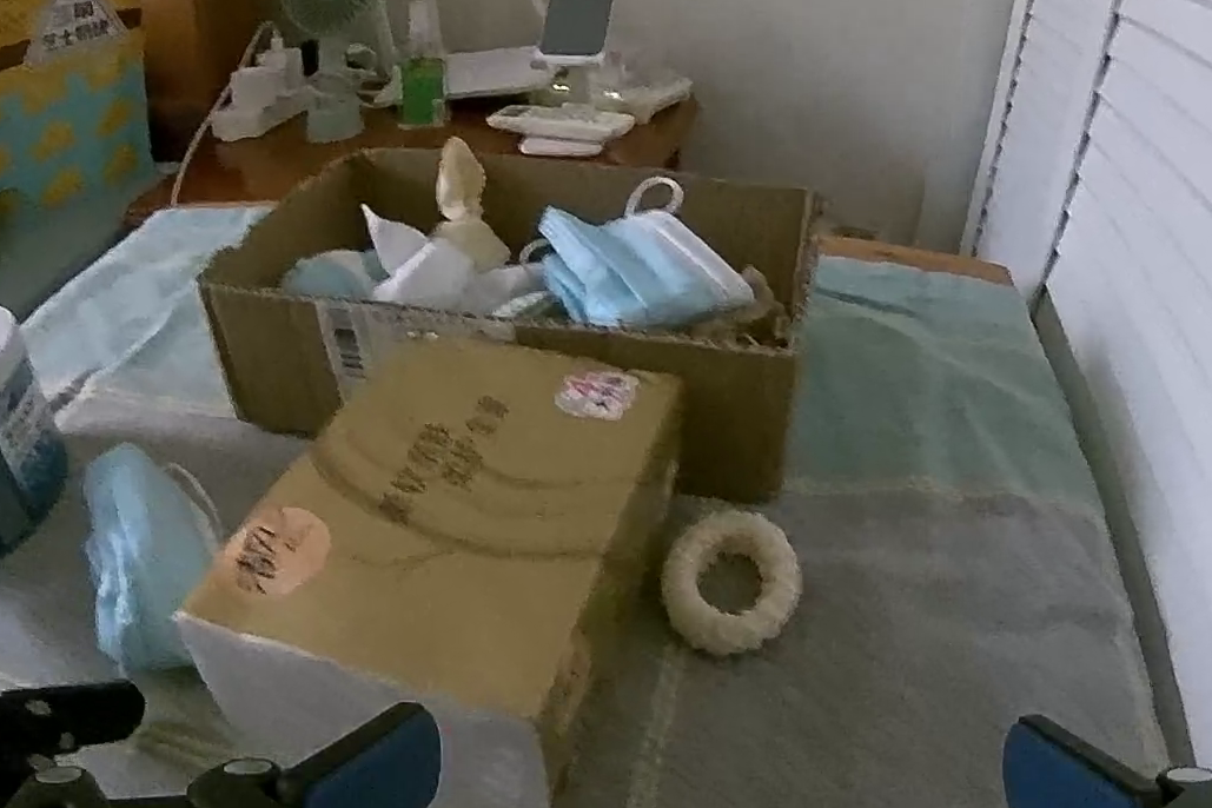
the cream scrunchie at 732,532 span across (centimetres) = 4.1
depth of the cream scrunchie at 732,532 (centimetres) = 27.1
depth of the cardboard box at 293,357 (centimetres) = 28.8
